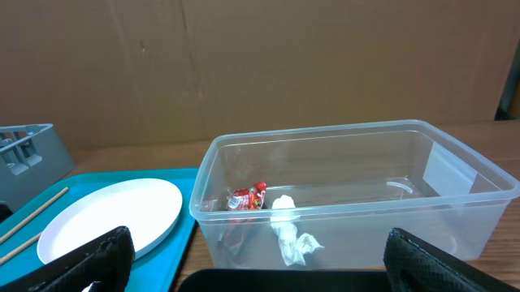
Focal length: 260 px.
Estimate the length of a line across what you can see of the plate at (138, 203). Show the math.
True span ≈ 18.0 cm
Edge pixels: (50, 222), (177, 217)
Span in pixels = sqrt((177 - 50)^2 + (222 - 217)^2) = 127 px
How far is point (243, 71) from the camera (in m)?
0.576
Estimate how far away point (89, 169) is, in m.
0.574
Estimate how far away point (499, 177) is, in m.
0.259
